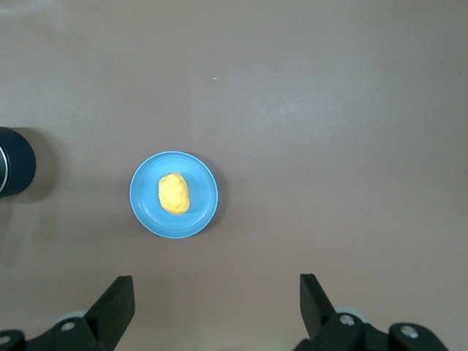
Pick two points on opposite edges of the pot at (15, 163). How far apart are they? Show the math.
Actual span ≈ 13.3 cm
Opposite edges: (17, 133), (17, 193)
Span in pixels = 193 - 133 = 60 px
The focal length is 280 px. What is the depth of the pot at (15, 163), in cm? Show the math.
Depth = focal length × actual span / span in pixels = 280 × 13.3 / 60 = 62.1 cm
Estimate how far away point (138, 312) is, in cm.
69.3
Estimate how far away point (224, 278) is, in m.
0.675
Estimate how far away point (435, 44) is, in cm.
59.3
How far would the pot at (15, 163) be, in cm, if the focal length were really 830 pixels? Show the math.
Depth = focal length × actual span / span in pixels = 830 × 13.3 / 60 = 184.0 cm
